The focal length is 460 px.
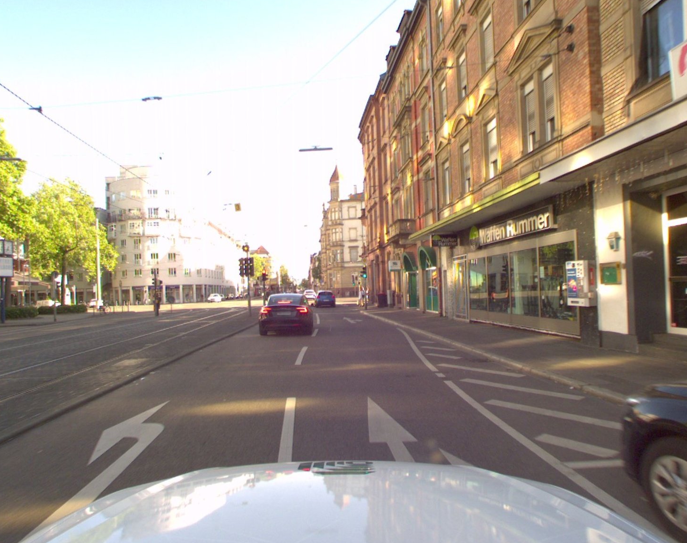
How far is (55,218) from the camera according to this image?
139 feet

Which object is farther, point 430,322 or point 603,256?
point 430,322

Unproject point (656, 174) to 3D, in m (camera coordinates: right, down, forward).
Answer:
(5.72, -1.73, 8.66)

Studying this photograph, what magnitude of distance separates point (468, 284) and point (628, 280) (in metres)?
8.76

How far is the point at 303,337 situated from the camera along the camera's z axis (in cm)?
1507

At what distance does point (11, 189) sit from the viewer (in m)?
34.2

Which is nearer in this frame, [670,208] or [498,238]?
[670,208]

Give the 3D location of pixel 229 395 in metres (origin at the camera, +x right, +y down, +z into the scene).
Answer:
(-1.68, 1.80, 6.63)

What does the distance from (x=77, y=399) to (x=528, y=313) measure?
40.8 ft

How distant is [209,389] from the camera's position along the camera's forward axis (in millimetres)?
7044

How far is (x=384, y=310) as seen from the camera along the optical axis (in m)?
30.3

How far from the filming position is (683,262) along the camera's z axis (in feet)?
31.1

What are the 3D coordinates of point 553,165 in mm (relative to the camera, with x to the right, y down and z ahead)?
(4366, -2170, 9804)

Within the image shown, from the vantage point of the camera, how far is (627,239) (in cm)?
950

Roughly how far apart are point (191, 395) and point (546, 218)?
32.0 feet

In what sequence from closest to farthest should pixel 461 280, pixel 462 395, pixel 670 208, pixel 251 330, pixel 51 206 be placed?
1. pixel 462 395
2. pixel 670 208
3. pixel 251 330
4. pixel 461 280
5. pixel 51 206

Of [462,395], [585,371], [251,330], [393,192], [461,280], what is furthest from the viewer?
[393,192]

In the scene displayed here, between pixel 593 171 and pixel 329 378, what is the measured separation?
22.2ft

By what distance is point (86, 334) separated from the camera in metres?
17.8

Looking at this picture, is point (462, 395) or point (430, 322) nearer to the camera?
point (462, 395)

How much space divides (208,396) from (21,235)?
38.0m

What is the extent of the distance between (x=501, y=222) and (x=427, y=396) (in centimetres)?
935

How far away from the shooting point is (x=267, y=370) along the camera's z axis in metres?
8.76
